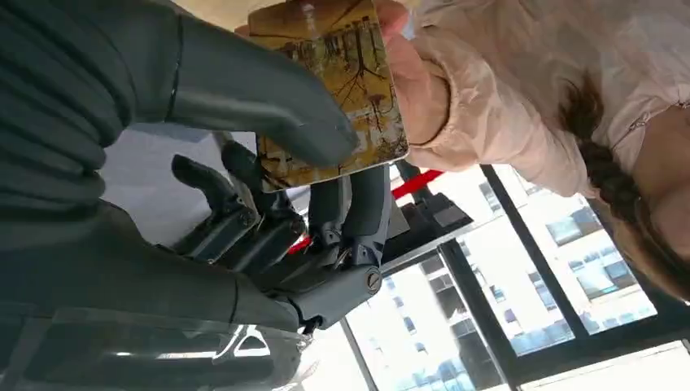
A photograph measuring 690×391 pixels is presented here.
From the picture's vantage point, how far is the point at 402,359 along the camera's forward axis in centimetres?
288.6

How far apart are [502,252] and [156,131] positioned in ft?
8.204

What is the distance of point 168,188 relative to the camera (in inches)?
83.89

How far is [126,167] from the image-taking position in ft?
5.803

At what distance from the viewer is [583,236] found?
2.487 m

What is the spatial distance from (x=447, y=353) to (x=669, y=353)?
136.1 centimetres

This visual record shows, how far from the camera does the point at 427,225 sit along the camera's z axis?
3.090ft

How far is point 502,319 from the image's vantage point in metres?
2.684

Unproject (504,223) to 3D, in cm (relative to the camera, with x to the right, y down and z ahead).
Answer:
(125.5, 20.3, 277.8)

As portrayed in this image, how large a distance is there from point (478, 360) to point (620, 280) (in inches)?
44.65

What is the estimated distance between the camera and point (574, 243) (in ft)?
8.232

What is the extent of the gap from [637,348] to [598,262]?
54.7cm

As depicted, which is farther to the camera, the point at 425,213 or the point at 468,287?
the point at 468,287

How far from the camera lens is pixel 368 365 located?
2945mm

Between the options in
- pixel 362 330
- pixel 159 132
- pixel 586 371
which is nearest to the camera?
pixel 159 132

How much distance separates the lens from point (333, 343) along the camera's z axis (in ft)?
9.862

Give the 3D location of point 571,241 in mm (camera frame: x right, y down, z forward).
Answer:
(1630, 314, 2518)

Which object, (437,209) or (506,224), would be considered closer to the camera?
(437,209)

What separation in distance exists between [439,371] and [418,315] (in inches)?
17.81

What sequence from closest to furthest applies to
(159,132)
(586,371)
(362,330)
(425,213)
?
1. (425,213)
2. (159,132)
3. (586,371)
4. (362,330)

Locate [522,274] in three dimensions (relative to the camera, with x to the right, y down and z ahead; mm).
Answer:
(1343, 577, 2654)

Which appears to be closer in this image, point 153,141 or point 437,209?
point 437,209

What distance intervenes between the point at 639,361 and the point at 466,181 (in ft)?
5.311
